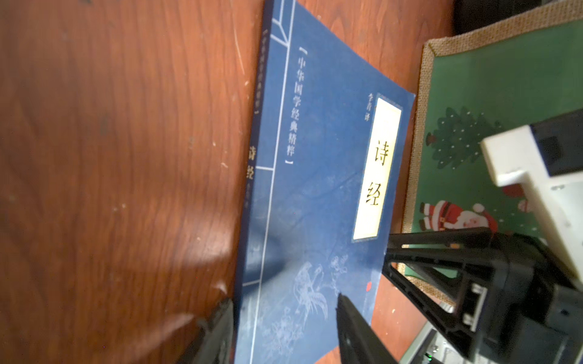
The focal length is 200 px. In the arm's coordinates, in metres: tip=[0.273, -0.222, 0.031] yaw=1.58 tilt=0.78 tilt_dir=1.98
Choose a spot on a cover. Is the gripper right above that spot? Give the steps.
Cover: at (315, 189)
Where the gripper would land: (273, 289)
Error right in the picture ~ 0.028 m
Error up in the picture ~ 0.045 m
Picture right, in the arm's axes = (cos(yaw), sin(yaw)) = (cos(1.58), sin(1.58)) = (-0.009, 1.000)
Picture up, in the arm's axes = (-sin(yaw), cos(yaw)) = (-1.000, -0.009)
Move = error right * picture right + error up * picture up = 0.028 * (-0.009, 1.000) + 0.045 * (-1.000, -0.009) = (-0.045, 0.028) m
Target = tip + move = (0.273, -0.222) + (-0.045, 0.028) = (0.228, -0.194) m
Distance to move = sqrt((-0.045)**2 + 0.028**2) = 0.053 m
Lined up (within 0.02 m)? 0.053 >= 0.02, so no
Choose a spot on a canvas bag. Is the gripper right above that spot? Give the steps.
Canvas bag: at (504, 94)
Where the gripper would land: (273, 289)
Error right in the picture ~ 0.190 m
Error up in the picture ~ 0.103 m
Picture right, in the arm's axes = (cos(yaw), sin(yaw)) = (cos(1.58), sin(1.58)) = (-0.009, 1.000)
Picture up, in the arm's axes = (-sin(yaw), cos(yaw)) = (-1.000, -0.009)
Move = error right * picture right + error up * picture up = 0.190 * (-0.009, 1.000) + 0.103 * (-1.000, -0.009) = (-0.105, 0.189) m
Target = tip + move = (0.273, -0.222) + (-0.105, 0.189) = (0.168, -0.033) m
Distance to move = sqrt((-0.105)**2 + 0.189**2) = 0.216 m
Lined up (within 0.02 m)? 0.216 >= 0.02, so no
